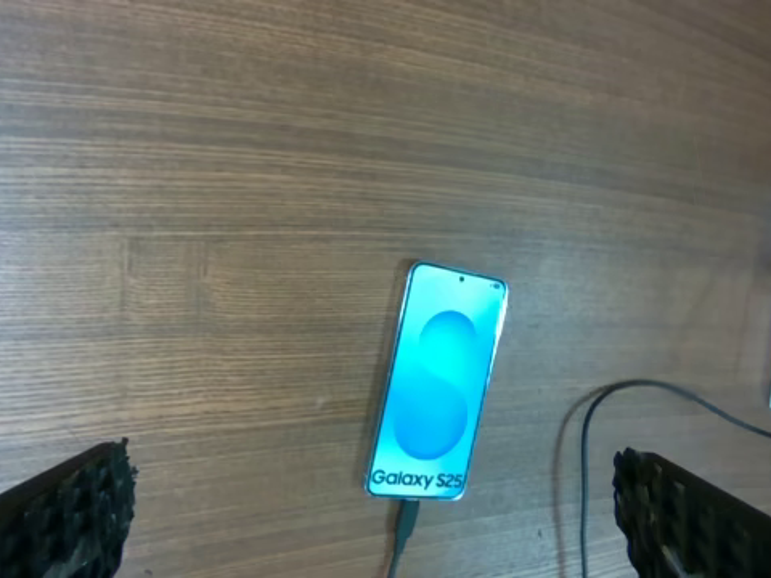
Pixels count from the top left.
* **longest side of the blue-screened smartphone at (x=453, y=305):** 14.5 cm.
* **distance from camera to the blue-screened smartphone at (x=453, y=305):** 32.4 cm.
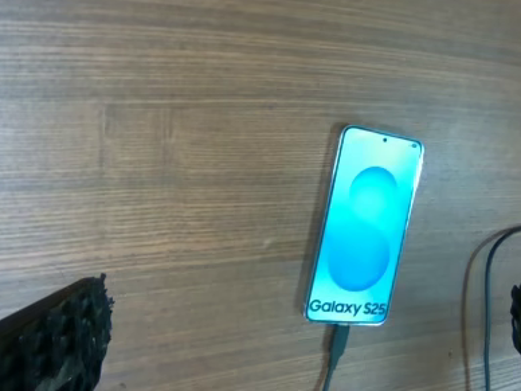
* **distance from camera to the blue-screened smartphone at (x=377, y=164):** 32.4 cm.
